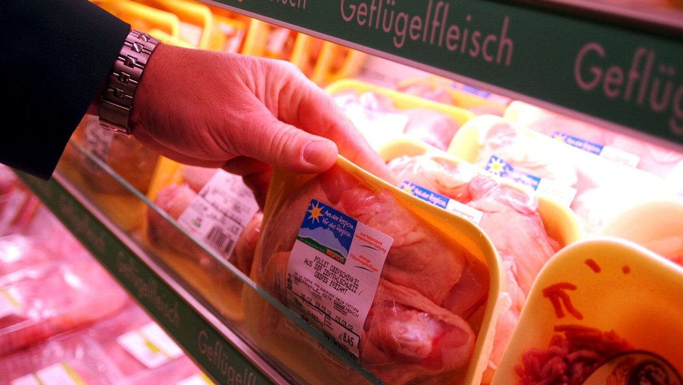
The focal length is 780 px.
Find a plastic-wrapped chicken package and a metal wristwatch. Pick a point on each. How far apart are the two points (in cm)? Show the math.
Plastic-wrapped chicken package: at (203, 229), depth ≈ 60.8 cm
Metal wristwatch: at (124, 81), depth ≈ 53.9 cm
Offset across the image ≈ 11.4 cm
Depth offset = 60.8 - 53.9 = 6.9 cm
Total distance = sqrt(offset across the image^2 + depth offset^2) = sqrt(11.4^2 + 6.9^2) = 13.3 cm
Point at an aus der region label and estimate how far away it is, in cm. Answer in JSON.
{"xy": [335, 273], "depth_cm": 46.0}
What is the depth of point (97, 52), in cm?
53.0
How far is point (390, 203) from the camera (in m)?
0.457
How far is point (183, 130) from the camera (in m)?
0.531
